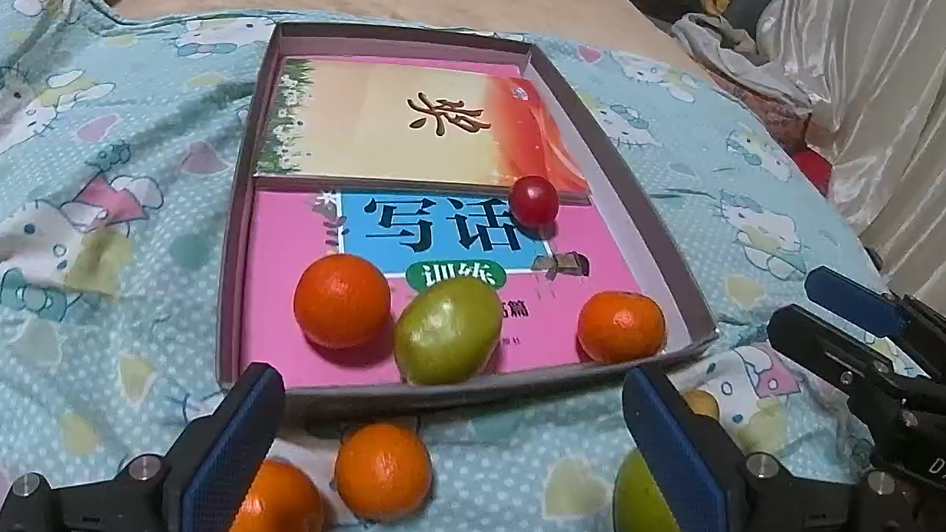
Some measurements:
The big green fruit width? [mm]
42
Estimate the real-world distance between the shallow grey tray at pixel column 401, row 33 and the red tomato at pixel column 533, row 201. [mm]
206
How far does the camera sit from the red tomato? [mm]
260
